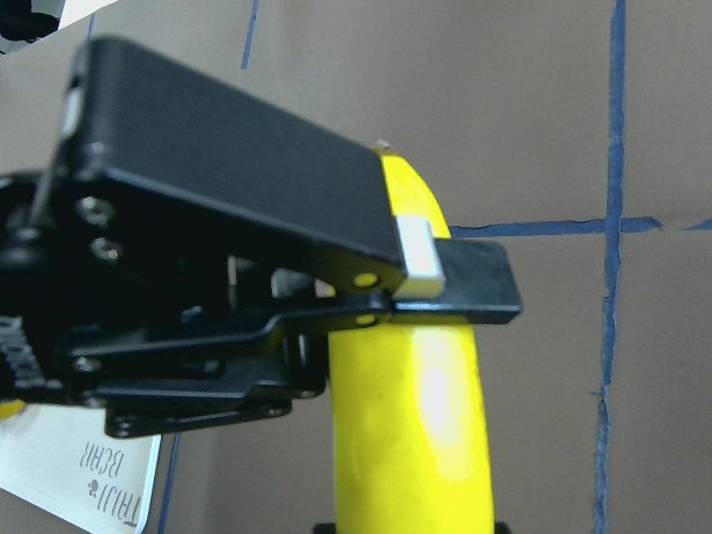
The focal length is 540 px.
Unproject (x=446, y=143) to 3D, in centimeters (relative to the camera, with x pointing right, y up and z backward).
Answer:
(7.4, 10.2, -44.0)

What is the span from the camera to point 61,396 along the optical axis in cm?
14.1

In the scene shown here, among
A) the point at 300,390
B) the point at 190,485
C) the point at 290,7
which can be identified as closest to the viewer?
the point at 300,390

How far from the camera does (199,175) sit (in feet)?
0.297

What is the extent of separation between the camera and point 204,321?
122mm

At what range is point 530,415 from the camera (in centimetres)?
35.6

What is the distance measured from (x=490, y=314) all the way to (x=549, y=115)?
1.009 ft

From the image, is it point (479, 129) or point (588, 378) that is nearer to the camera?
point (588, 378)

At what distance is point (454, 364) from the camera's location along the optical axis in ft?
0.435

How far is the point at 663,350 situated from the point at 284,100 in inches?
16.73

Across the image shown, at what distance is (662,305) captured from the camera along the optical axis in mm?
326

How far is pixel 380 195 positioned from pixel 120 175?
57mm

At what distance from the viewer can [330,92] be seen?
52.9 centimetres

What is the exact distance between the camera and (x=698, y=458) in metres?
0.300

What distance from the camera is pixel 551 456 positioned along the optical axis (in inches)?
13.54

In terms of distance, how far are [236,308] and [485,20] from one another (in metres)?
0.407

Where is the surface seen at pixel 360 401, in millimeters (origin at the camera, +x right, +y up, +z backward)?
(1, -33, -131)

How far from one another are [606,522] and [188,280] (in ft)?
1.032

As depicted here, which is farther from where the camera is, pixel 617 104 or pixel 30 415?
pixel 30 415

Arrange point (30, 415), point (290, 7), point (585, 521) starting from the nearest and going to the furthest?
point (585, 521) < point (290, 7) < point (30, 415)

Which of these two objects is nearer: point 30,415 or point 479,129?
point 479,129

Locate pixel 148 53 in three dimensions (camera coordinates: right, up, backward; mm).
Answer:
(-36, 38, -94)

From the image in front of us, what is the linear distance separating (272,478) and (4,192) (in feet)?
1.338
